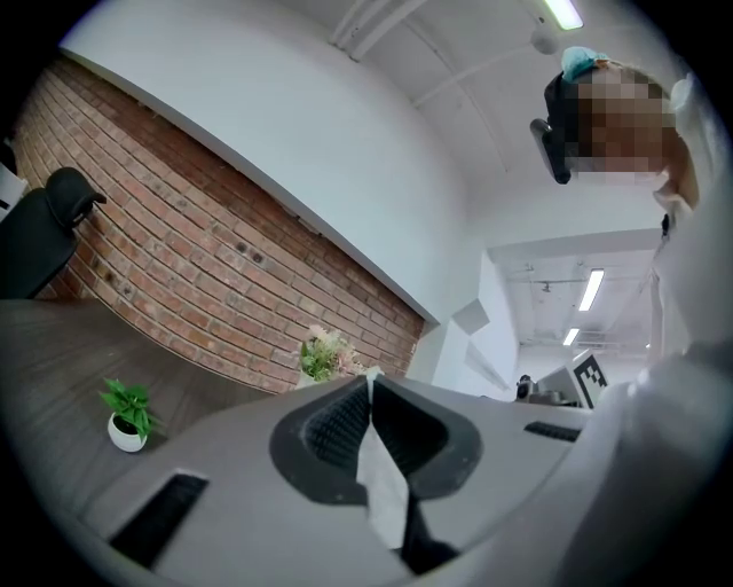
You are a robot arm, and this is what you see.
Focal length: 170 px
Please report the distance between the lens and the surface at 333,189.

620 mm.

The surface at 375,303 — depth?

924 mm.

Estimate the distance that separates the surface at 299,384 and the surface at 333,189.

681 mm.

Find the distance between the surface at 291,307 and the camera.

647 mm.

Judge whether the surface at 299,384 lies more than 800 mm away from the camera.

No.

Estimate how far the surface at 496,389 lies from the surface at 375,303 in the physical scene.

4324 mm.

